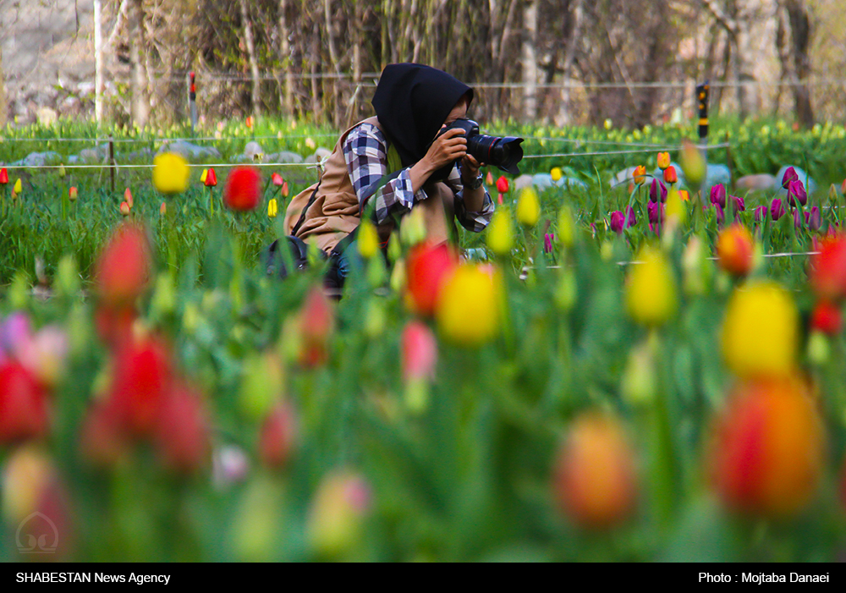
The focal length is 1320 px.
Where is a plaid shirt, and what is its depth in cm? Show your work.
Location: (400, 189)
Endpoints: (343, 148), (486, 224)
Size in pixels = sqrt((486 - 343)^2 + (224 - 148)^2) = 162 px
Real size: about 40.1 cm
Distance from the camera = focal length * real size / size in pixels = 1320 * 40.1 / 162 = 326.7 cm
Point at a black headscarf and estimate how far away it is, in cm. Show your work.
Location: (415, 106)
Endpoints: (403, 165), (431, 67)
Size in pixels = sqrt((431 - 403)^2 + (165 - 67)^2) = 102 px
Real size: about 25.2 cm
Distance from the camera = focal length * real size / size in pixels = 1320 * 25.2 / 102 = 326.1 cm
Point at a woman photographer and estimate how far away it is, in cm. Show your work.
Location: (402, 161)
Endpoints: (310, 243), (471, 99)
Size in pixels = sqrt((471 - 310)^2 + (243 - 99)^2) = 216 px
Real size: about 53.6 cm
Distance from the camera = focal length * real size / size in pixels = 1320 * 53.6 / 216 = 327.6 cm
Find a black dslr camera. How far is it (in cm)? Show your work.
Location: (490, 146)
Endpoints: (449, 124), (519, 161)
Size in pixels = sqrt((519 - 449)^2 + (161 - 124)^2) = 79 px
Real size: about 18.0 cm
Distance from the camera = focal length * real size / size in pixels = 1320 * 18.0 / 79 = 300.8 cm
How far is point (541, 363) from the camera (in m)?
1.894
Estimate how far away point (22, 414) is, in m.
1.626
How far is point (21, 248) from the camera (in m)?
3.423
